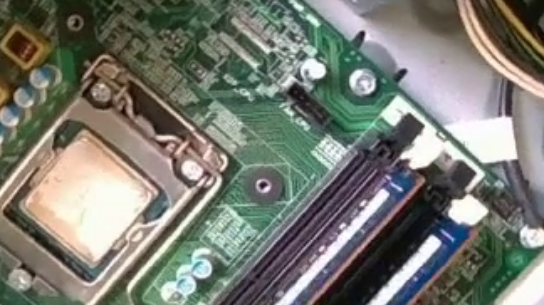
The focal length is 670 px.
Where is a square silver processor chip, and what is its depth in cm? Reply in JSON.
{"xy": [89, 196], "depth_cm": 20.1}
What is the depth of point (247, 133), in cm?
20.3
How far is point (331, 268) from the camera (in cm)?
18.6
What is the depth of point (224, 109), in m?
0.20
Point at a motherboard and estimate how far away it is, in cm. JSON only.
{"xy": [41, 143], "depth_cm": 20.0}
